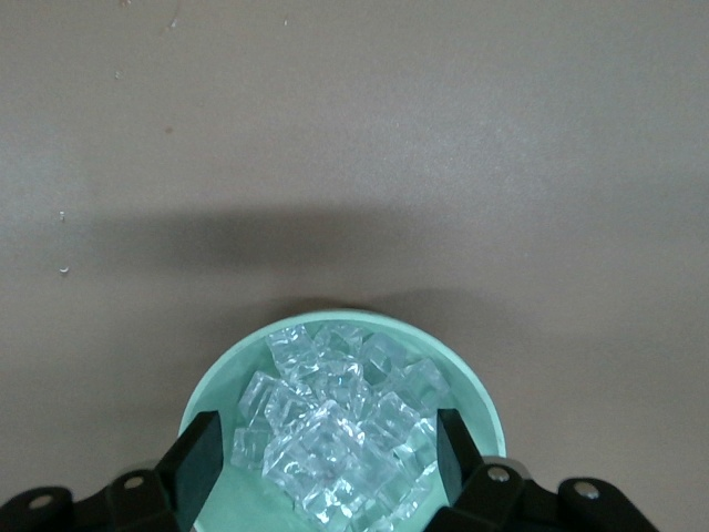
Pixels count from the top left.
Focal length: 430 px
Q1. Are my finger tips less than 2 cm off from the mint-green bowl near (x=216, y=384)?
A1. no

